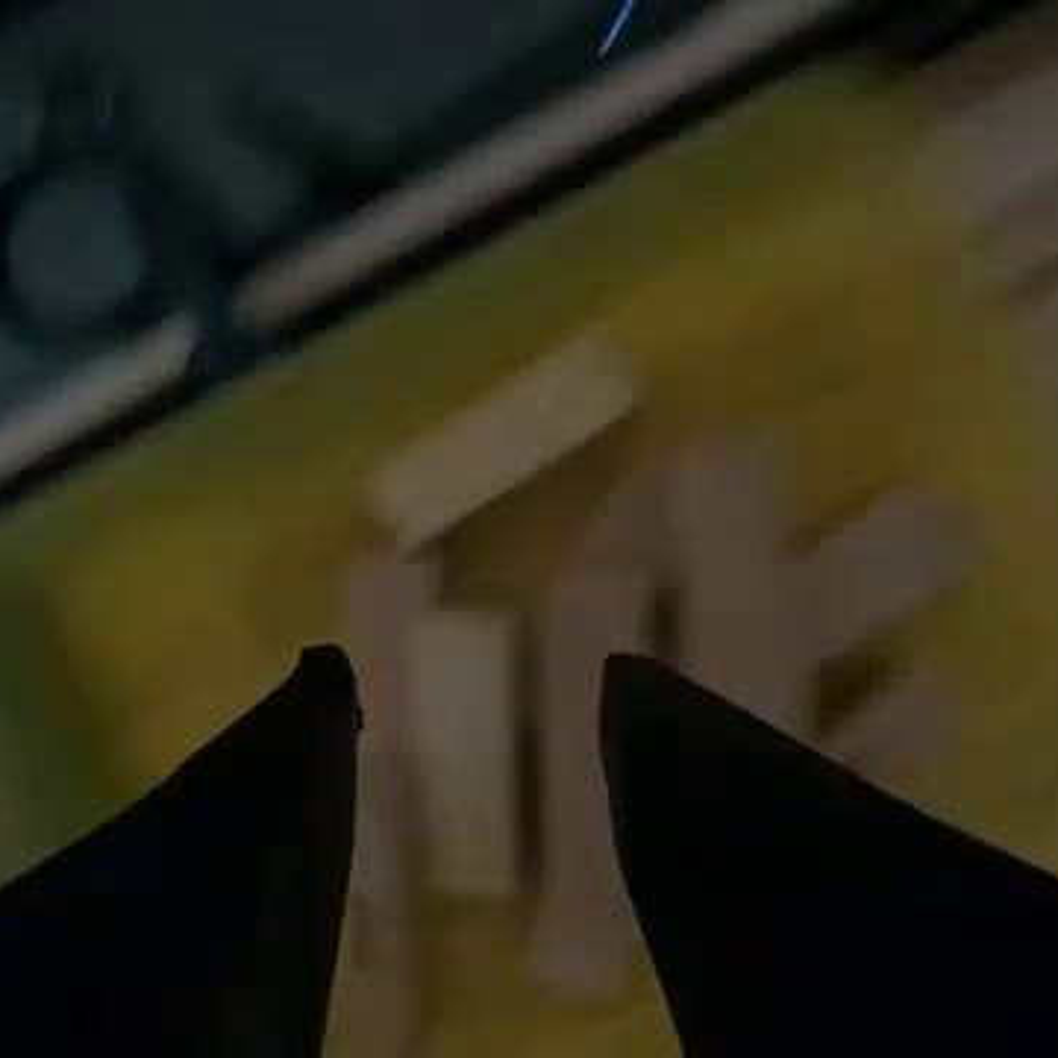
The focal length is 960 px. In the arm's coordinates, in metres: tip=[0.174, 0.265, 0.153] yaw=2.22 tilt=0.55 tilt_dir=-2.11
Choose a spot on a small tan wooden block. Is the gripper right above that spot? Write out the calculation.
Small tan wooden block: pixel (595, 615)
Going straight down, the gripper lands at: (564, 698)
Gap right in the image ~ 0.007 m
Gap up in the image ~ 0.020 m
Image right, in the arm's axes = (cos(yaw), sin(yaw)) = (cos(2.22), sin(2.22)) = (-0.605, 0.797)
Image up, in the arm's axes = (-sin(yaw), cos(yaw)) = (-0.797, -0.605)
Move = gap right * image right + gap up * image up = 0.007 * (-0.605, 0.797) + 0.020 * (-0.797, -0.605) = (-0.020, -0.007) m
Target = tip + move = (0.174, 0.265) + (-0.020, -0.007) = (0.154, 0.258) m
Length of the move = sqrt((-0.020)**2 + (-0.007)**2) = 0.021 m
Lined up (within 0.02 m)? 0.021 >= 0.02, so no
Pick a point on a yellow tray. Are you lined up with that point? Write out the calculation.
Yellow tray: pixel (113, 615)
Going straight down, the gripper lands at: (564, 698)
Gap right in the image ~ -0.137 m
Gap up in the image ~ 0.025 m
Image right, in the arm's axes = (cos(yaw), sin(yaw)) = (cos(2.22), sin(2.22)) = (-0.605, 0.797)
Image up, in the arm's axes = (-sin(yaw), cos(yaw)) = (-0.797, -0.605)
Move = gap right * image right + gap up * image up = -0.137 * (-0.605, 0.797) + 0.025 * (-0.797, -0.605) = (0.063, -0.124) m
Target = tip + move = (0.174, 0.265) + (0.063, -0.124) = (0.237, 0.141) m
Length of the move = sqrt(0.063**2 + (-0.124)**2) = 0.139 m
Lined up (within 0.02 m)? 0.139 >= 0.02, so no
